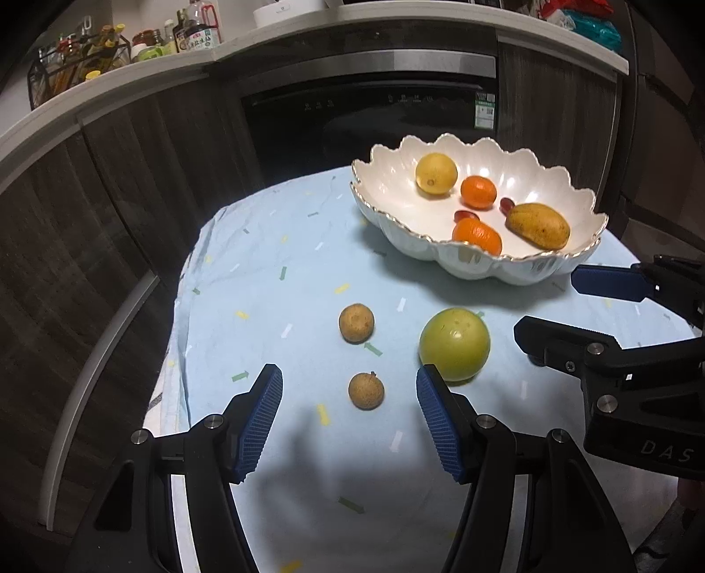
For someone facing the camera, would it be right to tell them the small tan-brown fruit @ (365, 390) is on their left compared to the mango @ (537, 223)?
No
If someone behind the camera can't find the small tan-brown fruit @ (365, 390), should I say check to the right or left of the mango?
Left
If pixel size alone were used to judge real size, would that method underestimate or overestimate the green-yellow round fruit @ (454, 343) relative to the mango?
Overestimate
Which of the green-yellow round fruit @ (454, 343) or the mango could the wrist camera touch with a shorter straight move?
The green-yellow round fruit
